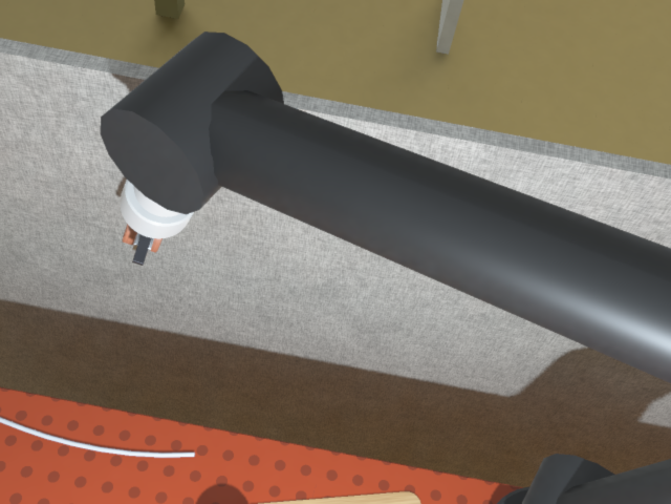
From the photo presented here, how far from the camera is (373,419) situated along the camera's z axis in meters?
1.372

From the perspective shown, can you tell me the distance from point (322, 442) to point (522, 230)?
1077 millimetres

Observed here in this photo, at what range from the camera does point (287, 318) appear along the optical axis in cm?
112.7

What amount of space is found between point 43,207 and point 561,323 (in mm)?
725

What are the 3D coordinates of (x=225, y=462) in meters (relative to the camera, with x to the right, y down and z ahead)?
(-0.129, 0.248, 0.907)

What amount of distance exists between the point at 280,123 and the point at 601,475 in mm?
490

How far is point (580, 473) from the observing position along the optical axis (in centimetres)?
78.5

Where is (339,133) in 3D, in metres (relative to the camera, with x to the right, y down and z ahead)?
(0.003, -0.088, 0.574)

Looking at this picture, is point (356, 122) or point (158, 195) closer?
point (158, 195)

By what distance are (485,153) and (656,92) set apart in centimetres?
198.6

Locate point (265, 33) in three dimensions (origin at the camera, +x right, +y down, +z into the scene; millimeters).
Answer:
(-225, -705, 2481)

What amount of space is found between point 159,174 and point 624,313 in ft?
1.212

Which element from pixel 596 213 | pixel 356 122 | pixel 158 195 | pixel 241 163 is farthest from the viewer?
pixel 596 213

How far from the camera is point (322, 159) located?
56.3 centimetres

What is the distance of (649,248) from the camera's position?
49.1cm

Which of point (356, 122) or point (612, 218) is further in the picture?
point (612, 218)

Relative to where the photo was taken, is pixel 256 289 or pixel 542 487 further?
pixel 256 289

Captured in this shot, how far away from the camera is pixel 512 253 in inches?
19.86

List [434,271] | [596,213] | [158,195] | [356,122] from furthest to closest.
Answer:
[596,213] > [356,122] > [158,195] > [434,271]

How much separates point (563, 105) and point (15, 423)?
1.994 metres

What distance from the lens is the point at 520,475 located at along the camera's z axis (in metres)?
1.475

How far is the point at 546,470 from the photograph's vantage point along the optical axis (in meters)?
0.809

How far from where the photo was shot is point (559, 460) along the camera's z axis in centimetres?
80.8
